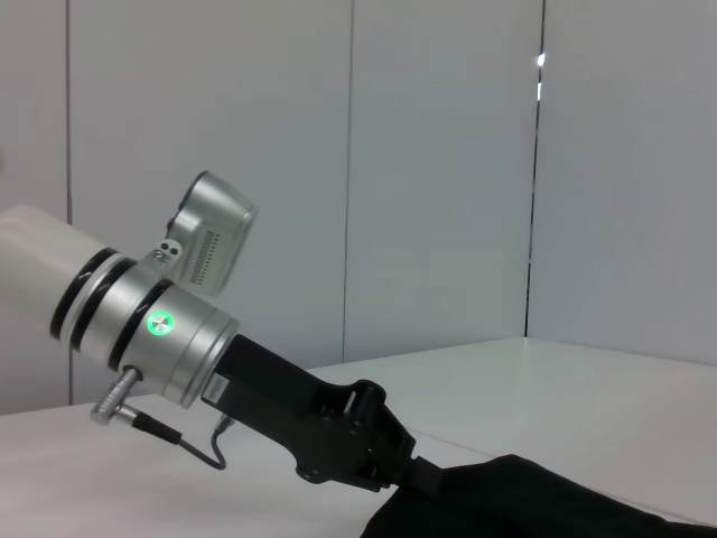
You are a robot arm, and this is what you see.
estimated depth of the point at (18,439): 62.1cm.
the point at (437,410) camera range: 74.7cm.
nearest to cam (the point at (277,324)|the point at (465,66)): The point at (277,324).
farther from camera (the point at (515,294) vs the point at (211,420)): The point at (515,294).
